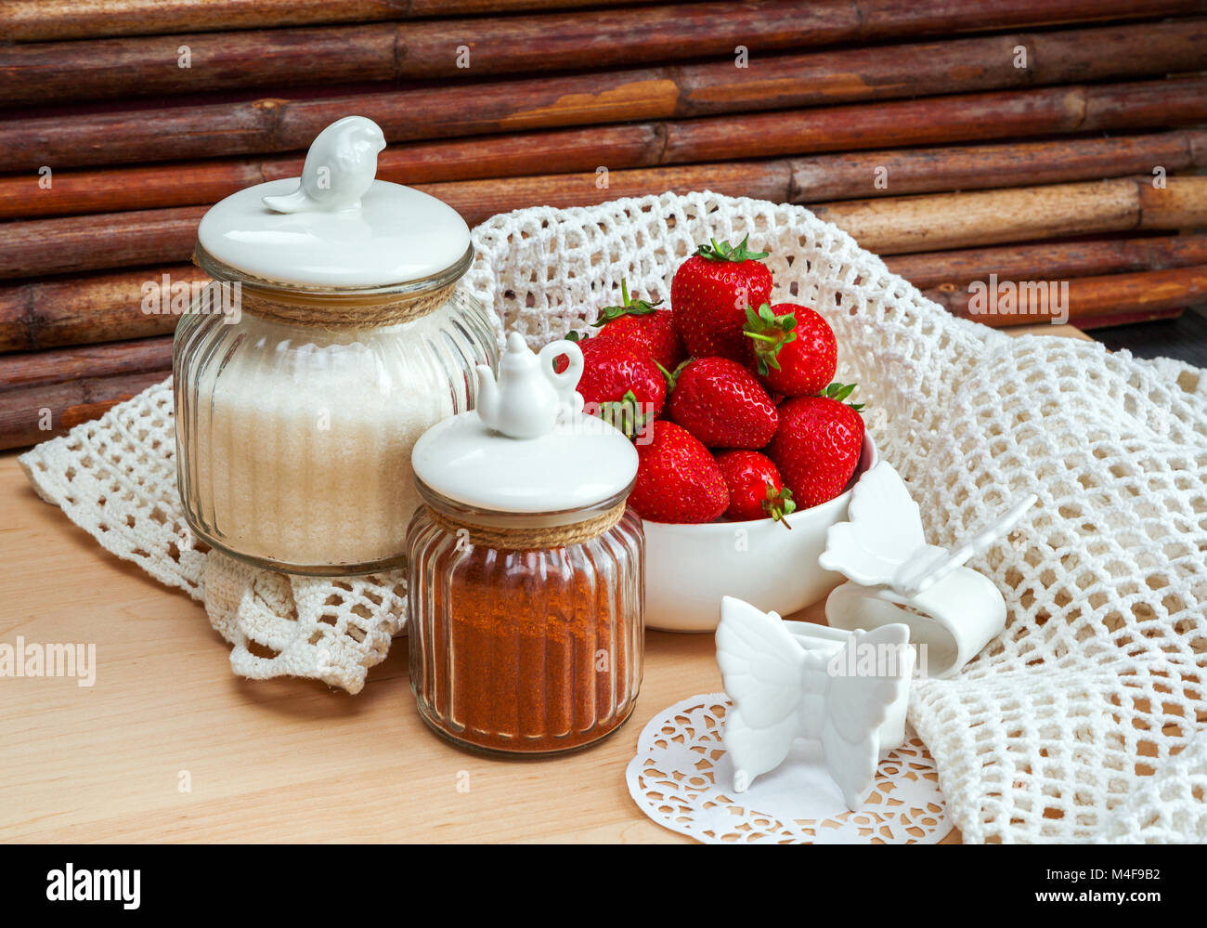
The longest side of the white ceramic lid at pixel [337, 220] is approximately 3.7 inches.
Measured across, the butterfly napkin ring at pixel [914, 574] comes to 2.8 inches.
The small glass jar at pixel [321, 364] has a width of 4.4 inches.
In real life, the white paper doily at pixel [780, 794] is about 4.3 inches long.
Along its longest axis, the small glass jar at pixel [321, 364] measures 6.5 inches.
